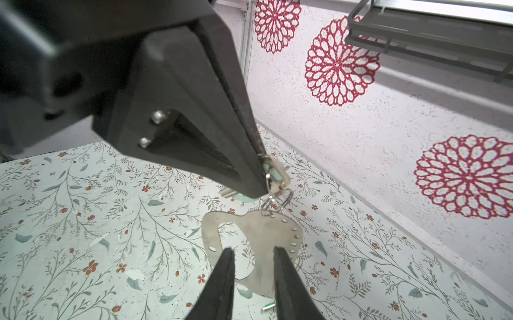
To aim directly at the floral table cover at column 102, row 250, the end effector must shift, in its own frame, down.
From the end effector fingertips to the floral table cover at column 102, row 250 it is 35.9 cm.
